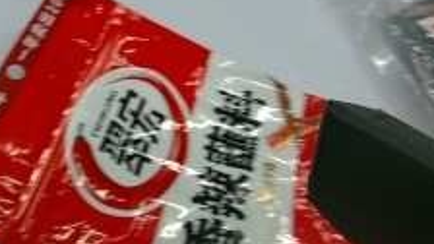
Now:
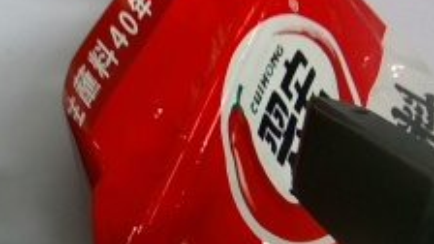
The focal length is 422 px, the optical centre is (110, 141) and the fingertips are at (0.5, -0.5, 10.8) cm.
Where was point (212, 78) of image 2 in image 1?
[56, 126]
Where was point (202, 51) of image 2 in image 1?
[47, 111]
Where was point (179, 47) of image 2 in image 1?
[28, 114]
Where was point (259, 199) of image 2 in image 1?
[100, 189]
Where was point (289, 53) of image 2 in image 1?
[122, 92]
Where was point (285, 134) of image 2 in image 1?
[123, 145]
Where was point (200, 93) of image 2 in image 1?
[48, 136]
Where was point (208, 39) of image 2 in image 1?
[51, 103]
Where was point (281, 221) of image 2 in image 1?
[118, 199]
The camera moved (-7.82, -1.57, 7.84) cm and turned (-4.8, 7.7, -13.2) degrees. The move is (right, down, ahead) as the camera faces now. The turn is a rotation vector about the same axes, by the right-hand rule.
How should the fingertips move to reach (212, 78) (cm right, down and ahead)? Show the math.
Match in image 1: (56, 126)
Lens distortion: small
With the camera's turn undone = (56, 126) rotated by (4.8, -7.7, 13.2) degrees = (6, 71)
Parallax in x = 6 - 212 = -206 px
Pixels from centre = 6 - 110 = -104 px
Depth = (focal length · move right - pixels from centre · move ahead) / parallax = (422 · (-7.82) - (-104) · 7.84) / (-206) = (-3300.04 - (-815.36)) / (-206) = -2484.68 / (-206) = 12.1 cm
Right of the camera = (x - centre x) · depth / focal length = (212 - 110) · 12.1 / 422 = 2.9 cm
Down from the camera = (y - centre y) · depth / focal length = (78 - 141) · 12.1 / 422 = -1.8 cm
Offset = (right, down, depth) - fingertips = (2.9, -1.8, 12.1) - (0.5, -0.5, 10.8) = (2.4, -1.3, 1.3) cm
Between the fingers? no
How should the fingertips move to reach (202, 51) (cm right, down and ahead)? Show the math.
Match in image 1: (47, 111)
Lens distortion: small
With the camera's turn undone = (47, 111) rotated by (4.8, -7.7, 13.2) degrees = (0, 53)
Parallax in x = 0 - 202 = -202 px
Pixels from centre = 0 - 110 = -110 px
Depth = (focal length · move right - pixels from centre · move ahead) / parallax = (422 · (-7.82) - (-110) · 7.84) / (-202) = (-3300.04 - (-862.4)) / (-202) = -2437.64 / (-202) = 12.1 cm
Right of the camera = (x - centre x) · depth / focal length = (202 - 110) · 12.1 / 422 = 2.6 cm
Down from the camera = (y - centre y) · depth / focal length = (51 - 141) · 12.1 / 422 = -2.6 cm
Offset = (right, down, depth) - fingertips = (2.6, -2.6, 12.1) - (0.5, -0.5, 10.8) = (2.1, -2.1, 1.3) cm
Between the fingers? no
